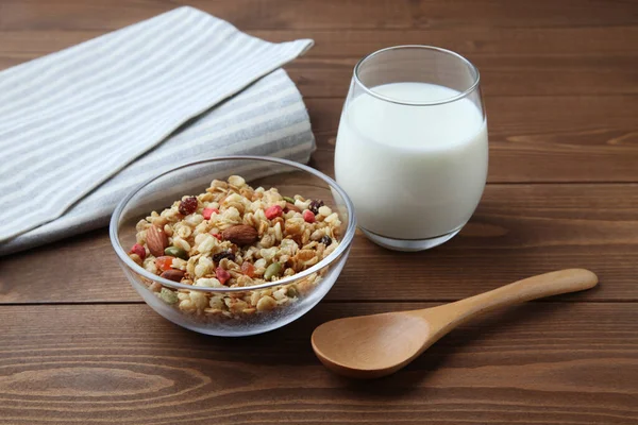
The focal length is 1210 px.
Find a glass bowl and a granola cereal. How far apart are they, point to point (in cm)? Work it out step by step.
Glass bowl: pixel (195, 186), depth ≈ 69.0 cm
Granola cereal: pixel (235, 248), depth ≈ 62.8 cm
Difference in the image plane ≈ 4.3 cm
Depth difference = 69.0 - 62.8 = 6.2 cm
Total distance = √(difference in the image plane² + depth difference²) = √(4.3² + 6.2²) = 7.5 cm
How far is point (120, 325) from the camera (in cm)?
63.3
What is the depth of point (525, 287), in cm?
64.3
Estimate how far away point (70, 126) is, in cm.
76.0
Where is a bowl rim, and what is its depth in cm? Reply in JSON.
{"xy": [238, 289], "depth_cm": 57.4}
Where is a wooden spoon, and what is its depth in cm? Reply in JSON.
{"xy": [424, 326], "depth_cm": 61.4}
